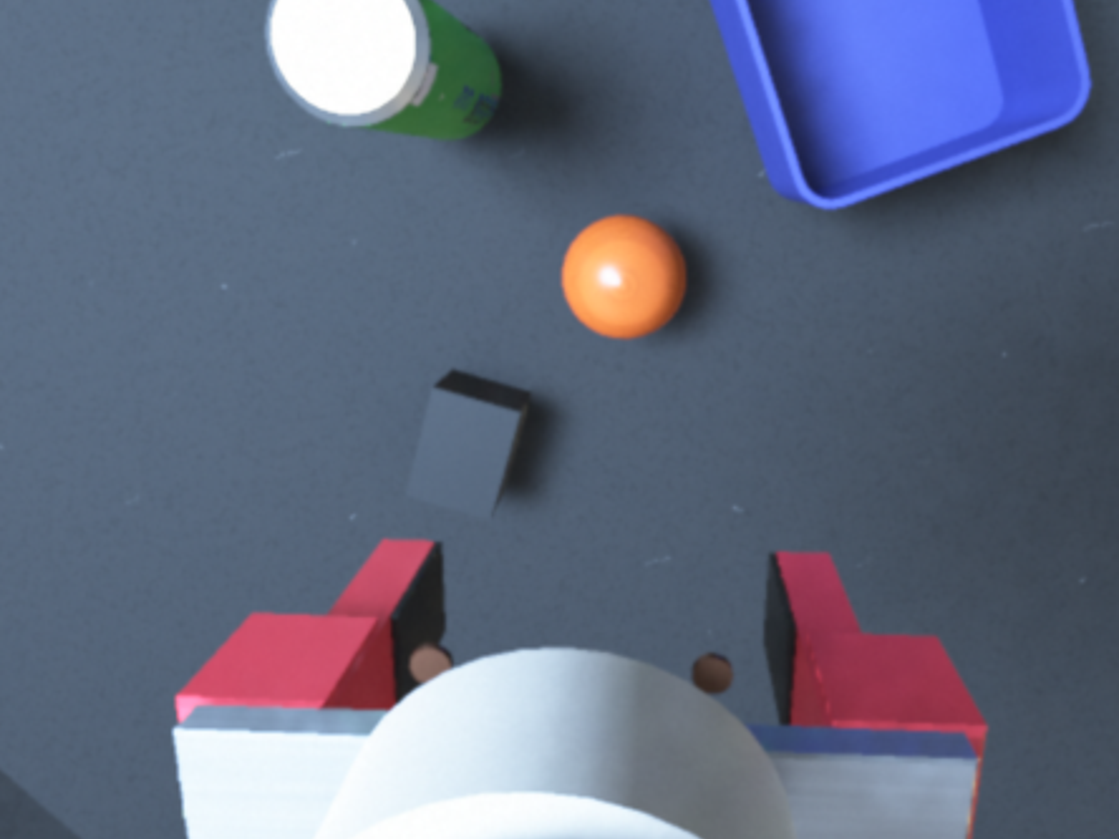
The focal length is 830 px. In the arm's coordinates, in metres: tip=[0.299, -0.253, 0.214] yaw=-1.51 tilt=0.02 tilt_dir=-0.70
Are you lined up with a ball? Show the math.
Ball: pixel (623, 275)
Going straight down, the gripper lands at: (636, 330)
Gap right in the picture ~ -0.005 m
Gap up in the picture ~ 0.034 m
Picture right, in the arm's axes = (cos(yaw), sin(yaw)) = (cos(-1.51), sin(-1.51)) = (0.061, -0.998)
Picture up, in the arm's axes = (-sin(yaw), cos(yaw)) = (0.998, 0.061)
Move = gap right * picture right + gap up * picture up = -0.005 * (0.061, -0.998) + 0.034 * (0.998, 0.061) = (0.034, 0.007) m
Goal = tip + move = (0.299, -0.253) + (0.034, 0.007) = (0.333, -0.246) m
Length of the move = sqrt(0.034**2 + 0.007**2) = 0.035 m
Lined up (within 0.02 m)? 0.035 >= 0.02, so no
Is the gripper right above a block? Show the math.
Block: pixel (467, 444)
Going straight down, the gripper lands at: (636, 330)
Gap right in the picture ~ -0.079 m
Gap up in the picture ~ -0.050 m
Picture right, in the arm's axes = (cos(yaw), sin(yaw)) = (cos(-1.51), sin(-1.51)) = (0.061, -0.998)
Picture up, in the arm's axes = (-sin(yaw), cos(yaw)) = (0.998, 0.061)
Move = gap right * picture right + gap up * picture up = -0.079 * (0.061, -0.998) + (-0.050) * (0.998, 0.061) = (-0.055, 0.076) m
Goal = tip + move = (0.299, -0.253) + (-0.055, 0.076) = (0.244, -0.177) m
Length of the move = sqrt((-0.055)**2 + 0.076**2) = 0.094 m
Lined up (within 0.02 m)? 0.094 >= 0.02, so no
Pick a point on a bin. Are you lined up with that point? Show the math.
Bin: pixel (888, 26)
Going straight down, the gripper lands at: (636, 330)
Gap right in the picture ~ 0.114 m
Gap up in the picture ~ 0.145 m
Picture right, in the arm's axes = (cos(yaw), sin(yaw)) = (cos(-1.51), sin(-1.51)) = (0.061, -0.998)
Picture up, in the arm's axes = (-sin(yaw), cos(yaw)) = (0.998, 0.061)
Move = gap right * picture right + gap up * picture up = 0.114 * (0.061, -0.998) + 0.145 * (0.998, 0.061) = (0.152, -0.105) m
Goal = tip + move = (0.299, -0.253) + (0.152, -0.105) = (0.451, -0.358) m
Length of the move = sqrt(0.152**2 + (-0.105)**2) = 0.185 m
Lined up (within 0.02 m)? 0.185 >= 0.02, so no
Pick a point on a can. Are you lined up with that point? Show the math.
Can: pixel (379, 51)
Going straight down, the gripper lands at: (636, 330)
Gap right in the picture ~ -0.080 m
Gap up in the picture ~ 0.114 m
Picture right, in the arm's axes = (cos(yaw), sin(yaw)) = (cos(-1.51), sin(-1.51)) = (0.061, -0.998)
Picture up, in the arm's axes = (-sin(yaw), cos(yaw)) = (0.998, 0.061)
Move = gap right * picture right + gap up * picture up = -0.080 * (0.061, -0.998) + 0.114 * (0.998, 0.061) = (0.109, 0.087) m
Goal = tip + move = (0.299, -0.253) + (0.109, 0.087) = (0.408, -0.166) m
Length of the move = sqrt(0.109**2 + 0.087**2) = 0.139 m
Lined up (within 0.02 m)? 0.139 >= 0.02, so no
